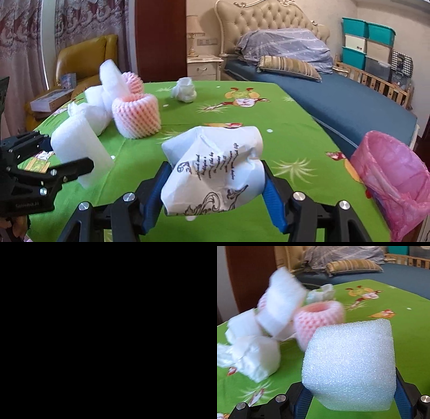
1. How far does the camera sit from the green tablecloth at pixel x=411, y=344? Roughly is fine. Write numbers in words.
two hundred eleven millimetres
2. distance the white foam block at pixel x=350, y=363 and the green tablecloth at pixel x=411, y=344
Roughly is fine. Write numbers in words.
one hundred seventy-eight millimetres
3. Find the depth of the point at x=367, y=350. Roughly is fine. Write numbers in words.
ninety-two millimetres
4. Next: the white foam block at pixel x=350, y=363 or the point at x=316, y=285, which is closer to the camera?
the white foam block at pixel x=350, y=363
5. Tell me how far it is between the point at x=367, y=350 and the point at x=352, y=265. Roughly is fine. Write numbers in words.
one thousand four hundred nine millimetres
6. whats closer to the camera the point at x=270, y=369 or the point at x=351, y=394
the point at x=351, y=394
